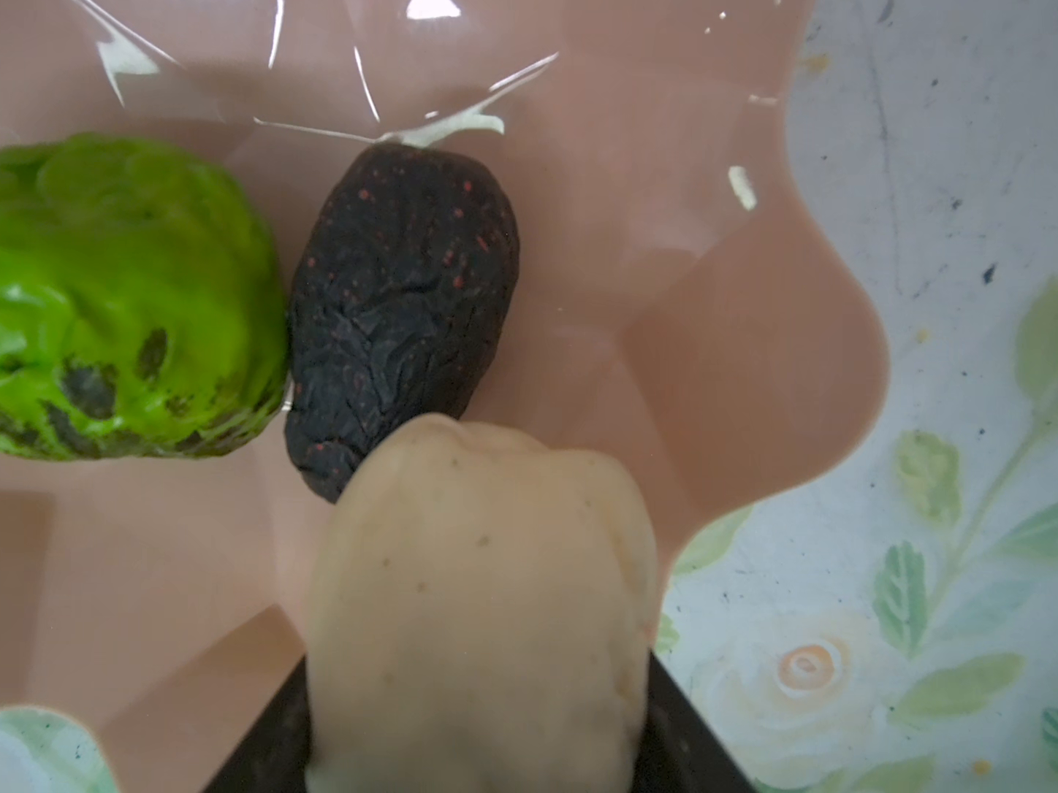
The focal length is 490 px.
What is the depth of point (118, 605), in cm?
13.7
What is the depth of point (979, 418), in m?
0.17
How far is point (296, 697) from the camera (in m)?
0.07
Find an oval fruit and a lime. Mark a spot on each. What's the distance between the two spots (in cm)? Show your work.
Oval fruit: at (398, 296), depth ≈ 10.1 cm
Lime: at (82, 296), depth ≈ 8.4 cm
Offset across the image ≈ 5.1 cm
Depth offset = 10.1 - 8.4 = 1.7 cm
Total distance = sqrt(offset across the image^2 + depth offset^2) = sqrt(5.1^2 + 1.7^2) = 5.4 cm
